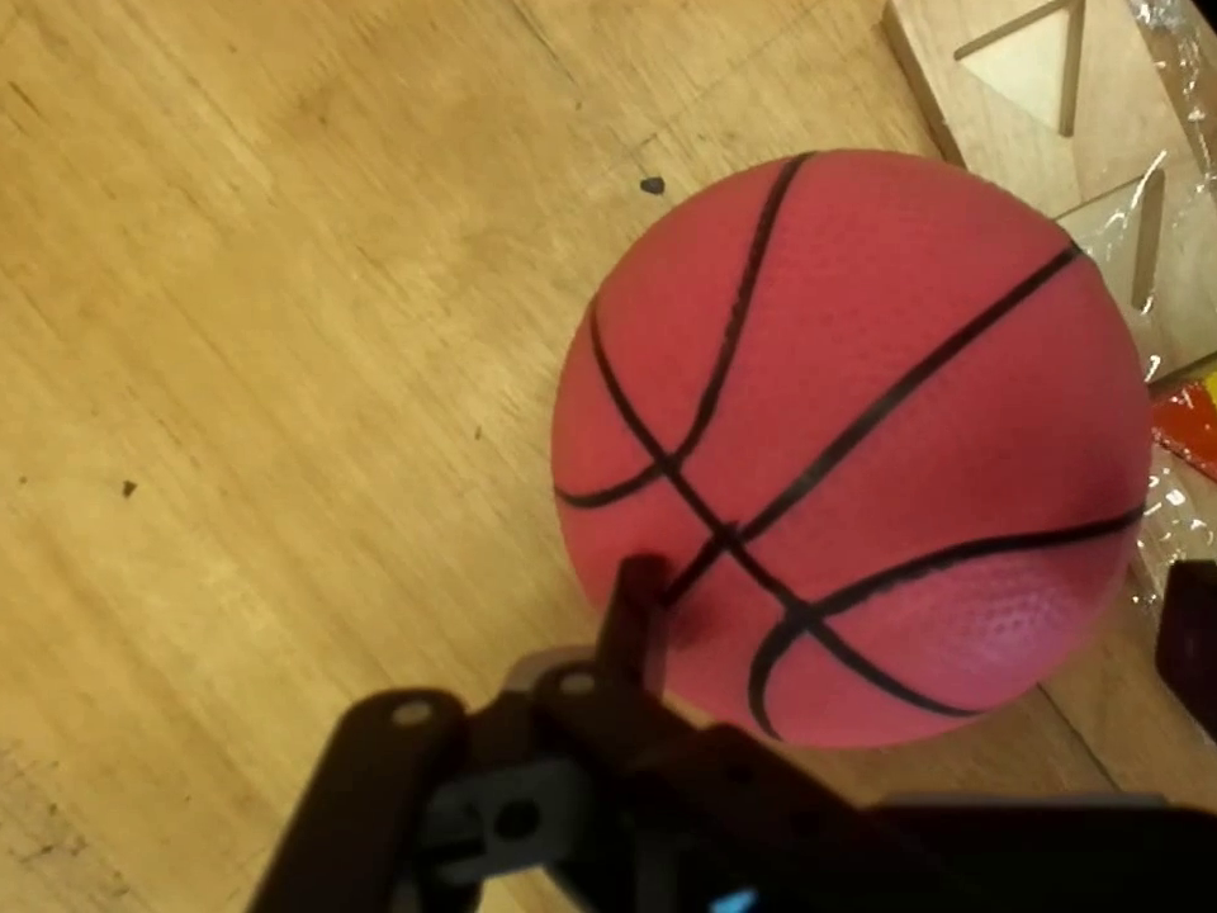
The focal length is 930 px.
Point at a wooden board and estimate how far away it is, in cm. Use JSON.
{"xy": [1045, 103], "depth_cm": 23.3}
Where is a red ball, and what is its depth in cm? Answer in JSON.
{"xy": [853, 416], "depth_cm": 14.5}
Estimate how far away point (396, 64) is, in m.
0.244
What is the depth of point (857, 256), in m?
0.149
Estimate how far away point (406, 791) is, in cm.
9.4
